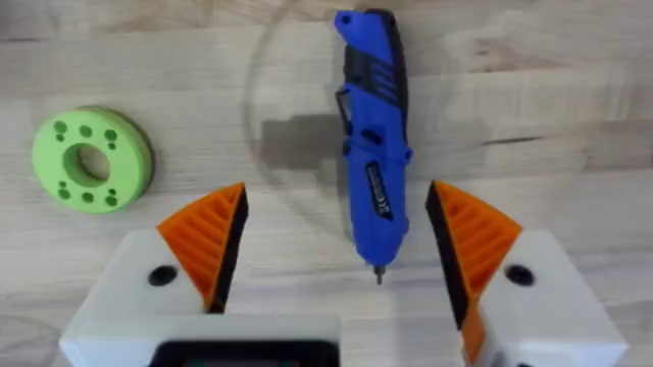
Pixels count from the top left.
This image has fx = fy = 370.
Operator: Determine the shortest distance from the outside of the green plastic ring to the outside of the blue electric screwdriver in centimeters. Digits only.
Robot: 16.0
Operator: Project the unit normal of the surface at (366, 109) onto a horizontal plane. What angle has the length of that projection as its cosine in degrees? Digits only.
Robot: 74
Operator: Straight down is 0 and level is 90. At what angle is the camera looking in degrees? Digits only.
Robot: 20
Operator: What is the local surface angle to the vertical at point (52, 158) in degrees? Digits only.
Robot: 88
